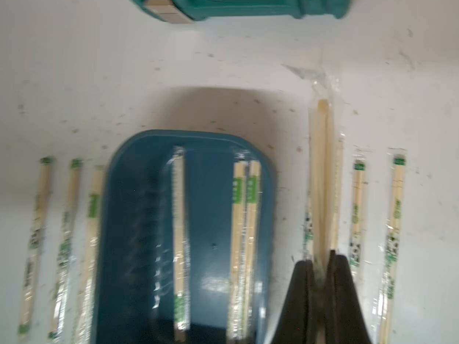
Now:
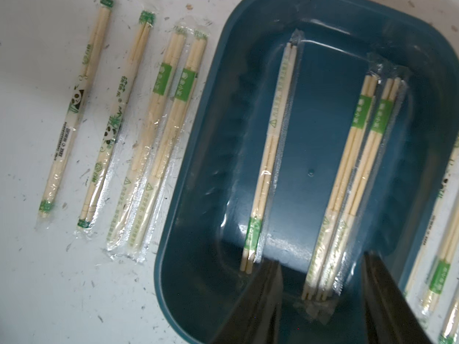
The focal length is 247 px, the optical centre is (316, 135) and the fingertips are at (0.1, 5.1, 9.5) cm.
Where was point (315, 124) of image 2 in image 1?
[208, 208]
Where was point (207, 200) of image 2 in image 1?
[135, 292]
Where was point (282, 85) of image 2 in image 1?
[177, 187]
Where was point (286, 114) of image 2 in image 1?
[185, 207]
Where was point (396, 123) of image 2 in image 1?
[262, 193]
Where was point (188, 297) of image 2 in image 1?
out of view
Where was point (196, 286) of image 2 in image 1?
out of view
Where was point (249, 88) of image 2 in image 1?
[152, 196]
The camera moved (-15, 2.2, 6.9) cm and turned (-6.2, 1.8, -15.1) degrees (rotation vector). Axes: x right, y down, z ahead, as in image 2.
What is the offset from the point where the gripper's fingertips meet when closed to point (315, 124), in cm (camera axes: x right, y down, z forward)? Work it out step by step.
In image 1: (208, 208)
Lens distortion: small
Without the rotation = (208, 208) rotated by (6.2, -1.8, 15.1) degrees = (189, 150)
Disparity in x = 189 - 315 = -126 px
Pixels from centre = 189 - 316 = -127 px
Depth = (focal length × move right - pixels from centre × move ahead) / disparity = (247 × (-15) - (-127) × 6.9) / (-126) = (-3705 - (-876.3)) / (-126) = -2828.7 / (-126) = 22.4 cm
Right of the camera = (x - centre x) × depth / focal length = (315 - 316) × 22.4 / 247 = -0.1 cm
Down from the camera = (y - centre y) × depth / focal length = (124 - 135) × 22.4 / 247 = -1.0 cm
Offset = (right, down, depth) - fingertips = (-0.1, -1.0, 22.4) - (0.1, 5.1, 9.5) = (-0.2, -6.1, 12.9) cm
If I closed now, would that point be between the fingertips? no
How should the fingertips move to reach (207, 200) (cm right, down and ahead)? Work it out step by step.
In image 1: (135, 292)
Lens distortion: small
Without the rotation = (135, 292) rotated by (6.2, -1.8, 15.1) degrees = (102, 210)
Disparity in x = 102 - 207 = -105 px
Pixels from centre = 102 - 316 = -214 px
Depth = (focal length × move right - pixels from centre × move ahead) / disparity = (247 × (-15) - (-214) × 6.9) / (-105) = (-3705 - (-1476.6)) / (-105) = -2228.4 / (-105) = 21.2 cm
Right of the camera ≈ -9.3 cm
Down from the camera ≈ 5.2 cm
Offset = (right, down, depth) - fingertips = (-9.3, 5.2, 21.2) - (0.1, 5.1, 9.5) = (-9.4, 0.1, 11.7) cm
If I closed now, would that point be between the fingertips? no
